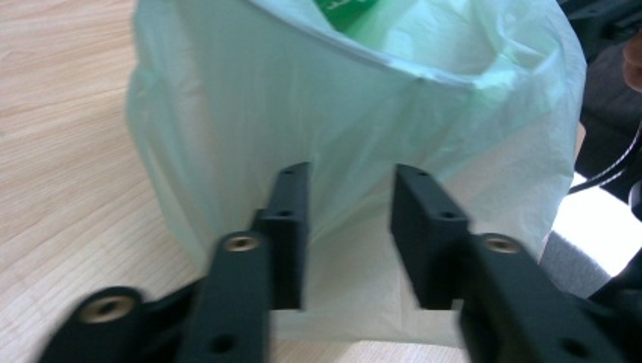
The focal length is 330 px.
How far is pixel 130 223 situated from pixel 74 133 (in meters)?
0.09

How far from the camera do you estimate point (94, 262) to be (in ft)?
0.59

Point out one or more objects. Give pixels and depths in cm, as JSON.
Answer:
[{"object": "bag", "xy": [303, 97], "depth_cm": 10.9}]

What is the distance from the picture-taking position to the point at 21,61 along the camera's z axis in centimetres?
25.4

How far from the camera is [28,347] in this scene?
0.15 meters

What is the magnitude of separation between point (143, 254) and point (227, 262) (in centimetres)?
15.5

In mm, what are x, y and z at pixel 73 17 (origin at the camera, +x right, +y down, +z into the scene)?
(-229, -153, 302)

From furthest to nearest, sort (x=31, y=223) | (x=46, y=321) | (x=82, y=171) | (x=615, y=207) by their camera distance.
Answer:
(x=615, y=207)
(x=82, y=171)
(x=31, y=223)
(x=46, y=321)

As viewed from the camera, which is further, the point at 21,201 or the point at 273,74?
the point at 21,201

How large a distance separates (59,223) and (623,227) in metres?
1.65

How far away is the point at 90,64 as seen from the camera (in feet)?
0.89

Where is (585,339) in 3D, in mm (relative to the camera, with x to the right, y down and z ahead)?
(38, 23, 47)

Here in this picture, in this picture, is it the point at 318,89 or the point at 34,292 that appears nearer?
the point at 318,89

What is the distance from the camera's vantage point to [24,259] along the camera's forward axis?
17.3 centimetres

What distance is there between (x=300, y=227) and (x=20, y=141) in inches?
9.43

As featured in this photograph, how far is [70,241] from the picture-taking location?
0.605 feet

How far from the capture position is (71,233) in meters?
0.19

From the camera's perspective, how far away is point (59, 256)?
0.586 ft
